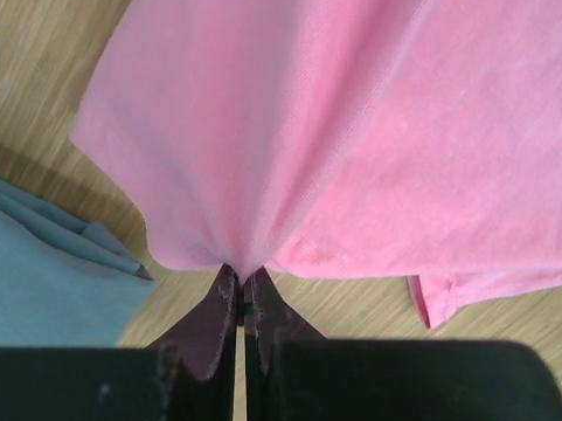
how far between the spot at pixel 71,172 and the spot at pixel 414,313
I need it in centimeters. They're about 21.8 centimeters apart.
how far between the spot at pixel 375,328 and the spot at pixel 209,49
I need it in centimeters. They're about 19.7 centimeters apart.
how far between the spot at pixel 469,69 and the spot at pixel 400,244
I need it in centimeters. They're about 9.9 centimeters apart.
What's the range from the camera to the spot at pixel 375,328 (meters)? That's 0.294 meters.
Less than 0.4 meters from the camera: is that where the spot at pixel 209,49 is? yes
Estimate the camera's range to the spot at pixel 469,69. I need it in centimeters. Estimated at 22.2 centimeters.
